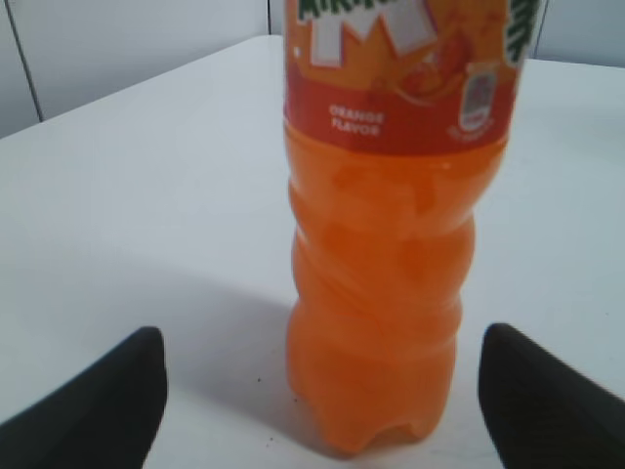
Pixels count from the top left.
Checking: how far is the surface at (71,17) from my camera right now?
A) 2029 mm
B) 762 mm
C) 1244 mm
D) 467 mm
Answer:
D) 467 mm
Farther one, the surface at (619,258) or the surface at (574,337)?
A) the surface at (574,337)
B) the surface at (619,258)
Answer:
B) the surface at (619,258)
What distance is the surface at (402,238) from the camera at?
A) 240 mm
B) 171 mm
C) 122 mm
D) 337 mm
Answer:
C) 122 mm
